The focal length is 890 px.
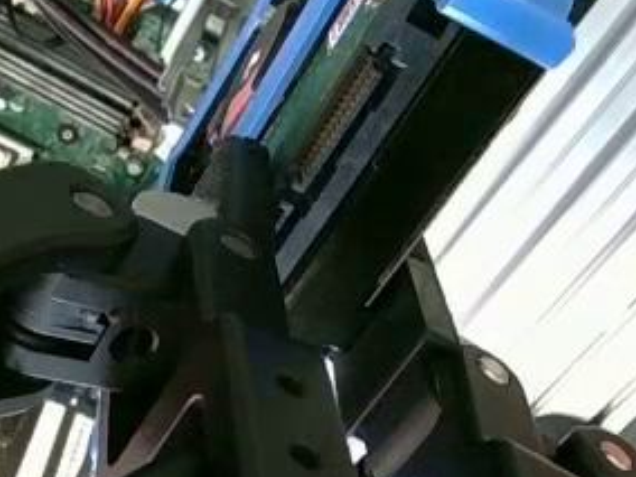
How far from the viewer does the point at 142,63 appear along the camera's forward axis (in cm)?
36.7

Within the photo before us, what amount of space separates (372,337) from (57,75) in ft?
1.130

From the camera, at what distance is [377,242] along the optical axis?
0.138m

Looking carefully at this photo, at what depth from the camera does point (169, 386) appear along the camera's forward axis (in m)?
0.102

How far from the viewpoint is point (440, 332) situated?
0.129m

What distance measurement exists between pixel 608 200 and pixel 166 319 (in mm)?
427

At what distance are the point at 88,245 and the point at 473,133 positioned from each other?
0.059m

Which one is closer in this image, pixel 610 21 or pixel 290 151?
pixel 290 151

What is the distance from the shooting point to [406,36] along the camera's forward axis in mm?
128

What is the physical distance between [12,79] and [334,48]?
0.344m

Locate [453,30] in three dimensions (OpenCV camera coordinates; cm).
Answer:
(1.8, -2.8, 12.4)

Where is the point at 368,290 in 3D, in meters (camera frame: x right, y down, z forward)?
(0.008, 0.008, 0.140)

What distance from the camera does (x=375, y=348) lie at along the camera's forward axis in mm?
137

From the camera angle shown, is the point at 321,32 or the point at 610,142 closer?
the point at 321,32

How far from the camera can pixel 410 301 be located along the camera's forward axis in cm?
13.5

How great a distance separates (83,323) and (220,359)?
27mm

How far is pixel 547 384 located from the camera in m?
0.562

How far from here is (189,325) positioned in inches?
4.01

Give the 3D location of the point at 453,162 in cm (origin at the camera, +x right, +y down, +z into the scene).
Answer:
(2.0, -1.1, 13.2)

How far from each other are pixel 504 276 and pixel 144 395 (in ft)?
1.421

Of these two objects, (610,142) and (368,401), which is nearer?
(368,401)

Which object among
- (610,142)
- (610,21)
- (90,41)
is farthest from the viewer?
(610,142)

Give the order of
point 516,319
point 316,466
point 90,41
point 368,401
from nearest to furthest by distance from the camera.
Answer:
point 316,466 → point 368,401 → point 90,41 → point 516,319
